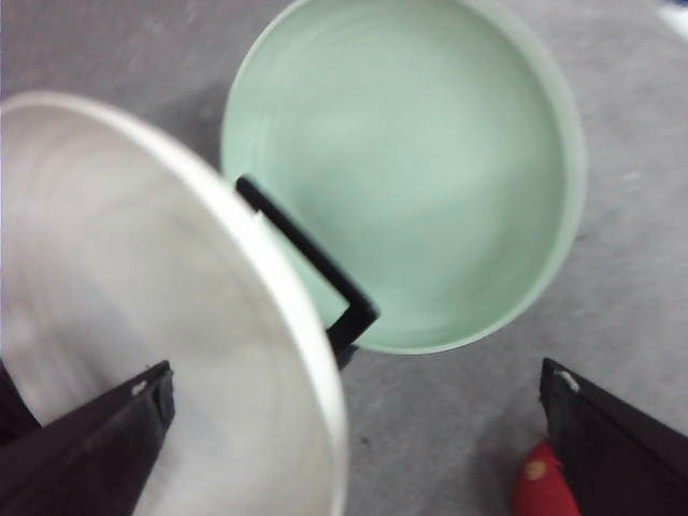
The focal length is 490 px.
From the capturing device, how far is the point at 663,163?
0.49 m

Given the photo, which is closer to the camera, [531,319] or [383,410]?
[383,410]

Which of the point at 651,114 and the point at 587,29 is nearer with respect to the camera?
the point at 651,114

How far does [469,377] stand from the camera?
344 mm

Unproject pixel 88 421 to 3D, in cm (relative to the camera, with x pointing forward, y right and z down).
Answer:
(9.1, -5.0, 3.1)

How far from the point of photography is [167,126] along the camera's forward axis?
14.18 inches

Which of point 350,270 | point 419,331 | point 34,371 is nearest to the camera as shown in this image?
point 34,371

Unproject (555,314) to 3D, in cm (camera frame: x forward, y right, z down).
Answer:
(38.3, 15.4, 4.5)

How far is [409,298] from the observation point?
29.8cm

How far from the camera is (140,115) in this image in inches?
14.07

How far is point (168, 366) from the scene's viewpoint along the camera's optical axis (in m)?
0.12

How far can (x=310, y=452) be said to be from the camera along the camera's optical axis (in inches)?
6.55

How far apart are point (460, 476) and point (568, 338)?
5.49 inches

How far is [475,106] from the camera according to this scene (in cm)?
26.4

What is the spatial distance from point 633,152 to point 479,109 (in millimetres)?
306

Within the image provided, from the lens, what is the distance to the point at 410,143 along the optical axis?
0.936 feet

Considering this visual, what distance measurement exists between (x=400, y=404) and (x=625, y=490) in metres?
0.24

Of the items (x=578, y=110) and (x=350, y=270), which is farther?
(x=578, y=110)

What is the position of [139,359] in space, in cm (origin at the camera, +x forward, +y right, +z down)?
(21.2, -9.4, 4.4)

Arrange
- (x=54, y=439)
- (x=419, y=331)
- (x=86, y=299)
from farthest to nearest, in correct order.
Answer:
(x=419, y=331), (x=86, y=299), (x=54, y=439)

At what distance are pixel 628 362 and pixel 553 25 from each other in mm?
374

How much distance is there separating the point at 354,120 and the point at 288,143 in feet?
0.16

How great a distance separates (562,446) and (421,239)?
0.19 metres
